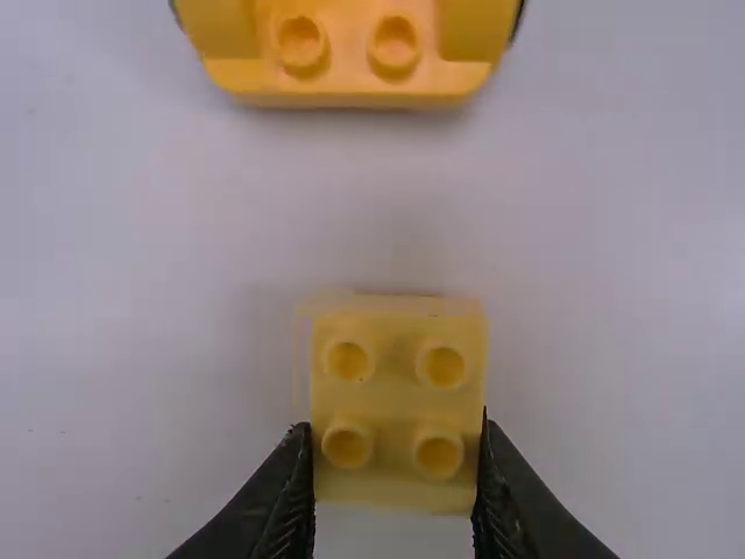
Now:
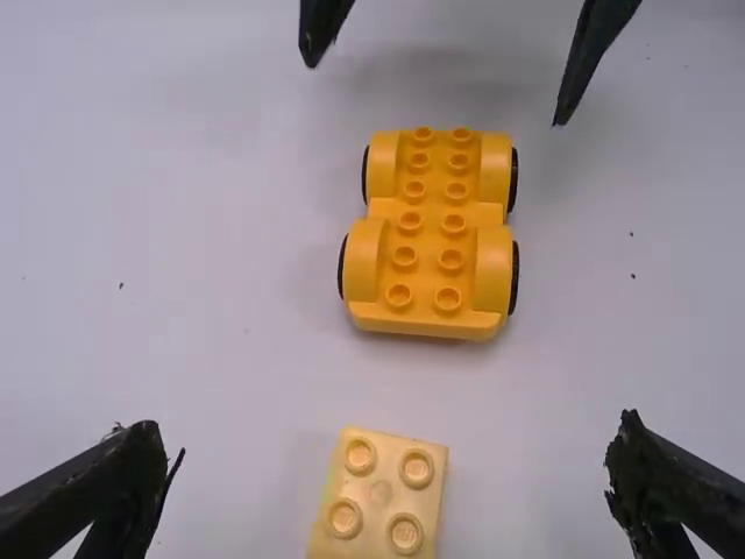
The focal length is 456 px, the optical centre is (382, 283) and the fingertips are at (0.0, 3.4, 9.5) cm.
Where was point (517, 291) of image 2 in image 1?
[523, 15]
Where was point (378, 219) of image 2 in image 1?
out of view
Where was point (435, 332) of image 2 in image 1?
[376, 102]
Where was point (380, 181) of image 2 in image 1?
out of view
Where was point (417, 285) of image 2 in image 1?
[332, 16]
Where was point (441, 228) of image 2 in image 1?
out of view
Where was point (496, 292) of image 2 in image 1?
[486, 20]
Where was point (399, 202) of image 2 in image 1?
out of view
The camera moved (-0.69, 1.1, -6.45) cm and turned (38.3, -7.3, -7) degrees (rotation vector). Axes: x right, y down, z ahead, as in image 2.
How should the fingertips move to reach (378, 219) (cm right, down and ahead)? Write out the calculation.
In image 1: out of view, so can't triangulate
Estimated depth ≈ 16.4 cm
Right of the camera = (x - centre x) × depth / focal length = (378 - 382) × 16.4 / 456 = -0.1 cm
Down from the camera = (y - centre y) × depth / focal length = (219 - 283) × 16.4 / 456 = -2.3 cm
From the fingertips = (right, down, depth) - fingertips = (-0.1, -2.3, 16.4) - (0.0, 3.4, 9.5) = (-0.1, -5.7, 6.9) cm
Is that point where the fingertips would close? no
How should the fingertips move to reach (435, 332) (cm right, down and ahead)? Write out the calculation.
In image 1: (376, 102)
Lens distortion: small
Corrected for the turn = (376, 102) rotated by (-38.3, 7.3, 7) degrees = (438, 423)
Shift in y = 423 - 332 = 91 px
Pixels from centre = 423 - 283 = 140 px
Depth = (focal length × move down - pixels from centre × move ahead) / shift = (456 × 1.1 - 140 × (-6.45)) / 91 = (501.6 - (-903)) / 91 = 1404.6 / 91 = 15.4 cm
Right of the camera = (x - centre x) × depth / focal length = (435 - 382) × 15.4 / 456 = 1.8 cm
Down from the camera = (y - centre y) × depth / focal length = (332 - 283) × 15.4 / 456 = 1.7 cm
From the fingertips = (right, down, depth) - fingertips = (1.8, 1.7, 15.4) - (0.0, 3.4, 9.5) = (1.8, -1.7, 5.9) cm
Is that point where the fingertips would close? no
